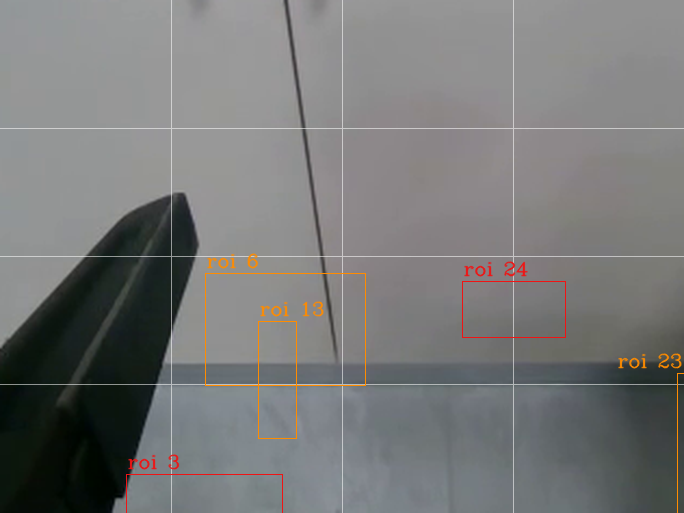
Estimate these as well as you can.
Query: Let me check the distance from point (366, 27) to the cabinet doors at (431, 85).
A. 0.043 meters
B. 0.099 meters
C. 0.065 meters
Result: C
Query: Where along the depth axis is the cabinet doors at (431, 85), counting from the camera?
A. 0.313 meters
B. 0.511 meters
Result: B
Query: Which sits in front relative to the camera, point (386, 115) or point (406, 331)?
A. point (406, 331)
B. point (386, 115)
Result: B
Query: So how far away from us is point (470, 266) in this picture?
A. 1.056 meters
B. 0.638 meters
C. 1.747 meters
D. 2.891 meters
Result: B
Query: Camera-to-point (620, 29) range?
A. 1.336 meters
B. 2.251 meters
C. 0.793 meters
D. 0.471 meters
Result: D
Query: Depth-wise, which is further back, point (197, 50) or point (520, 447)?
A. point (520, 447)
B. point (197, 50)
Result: A
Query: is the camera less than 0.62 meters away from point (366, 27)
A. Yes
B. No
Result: A
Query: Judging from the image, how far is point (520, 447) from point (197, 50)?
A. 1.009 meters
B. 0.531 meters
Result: B
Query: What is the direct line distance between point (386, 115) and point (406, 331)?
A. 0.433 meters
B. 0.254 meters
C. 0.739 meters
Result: B
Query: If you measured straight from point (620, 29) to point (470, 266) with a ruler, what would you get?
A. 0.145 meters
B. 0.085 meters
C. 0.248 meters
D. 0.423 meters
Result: C
